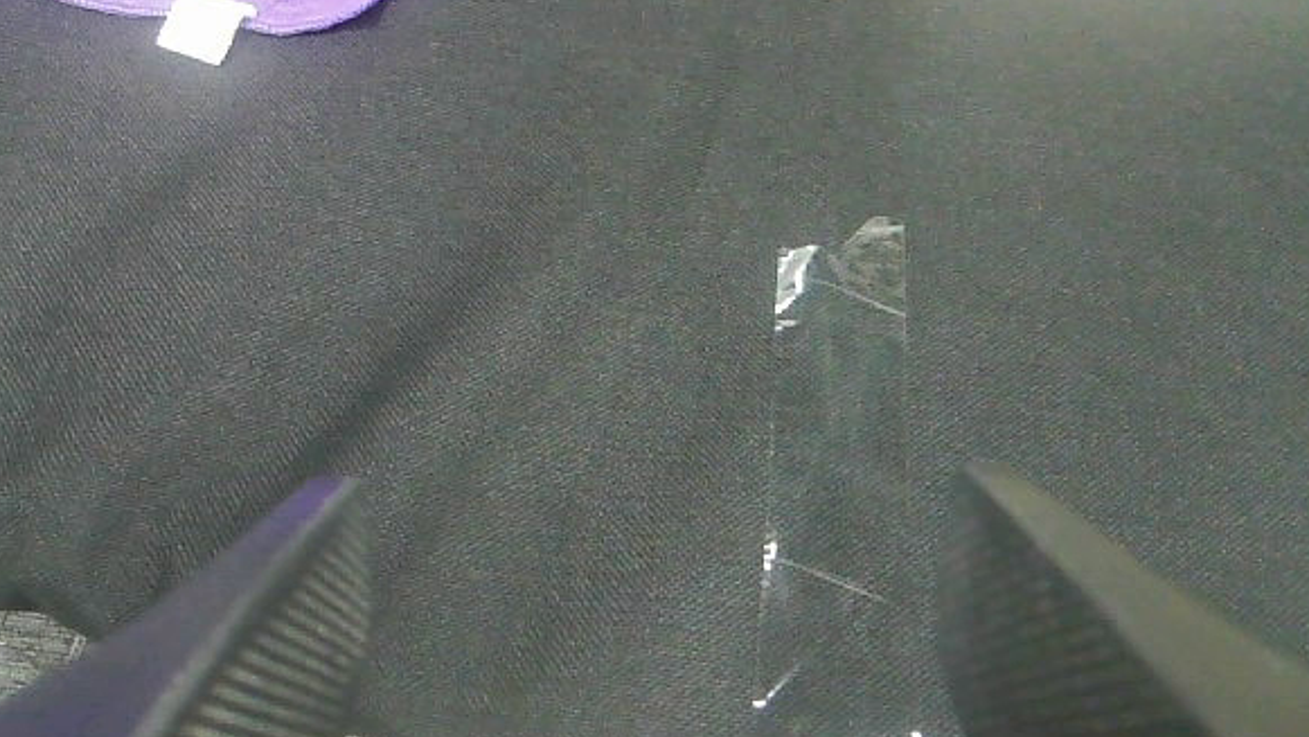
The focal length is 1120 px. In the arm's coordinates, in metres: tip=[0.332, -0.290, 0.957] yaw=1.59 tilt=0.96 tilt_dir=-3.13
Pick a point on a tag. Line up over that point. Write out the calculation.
Tag: at (206, 28)
Where the gripper would land: below the picture
Error right in the picture: about -0.165 m
Error up in the picture: about 0.290 m
Picture right, in the arm's axes = (cos(yaw), sin(yaw)) = (cos(1.59), sin(1.59)) = (-0.019, 1.000)
Picture up, in the arm's axes = (-sin(yaw), cos(yaw)) = (-1.000, -0.019)
Move = error right * picture right + error up * picture up = -0.165 * (-0.019, 1.000) + 0.290 * (-1.000, -0.019) = (-0.287, -0.171) m
Target = tip + move = (0.332, -0.290) + (-0.287, -0.171) = (0.045, -0.461) m
Length of the move = sqrt((-0.287)^2 + (-0.171)^2) = 0.334 m
Lined up to begin with (within 0.02 m)? 0.334 >= 0.02, so no
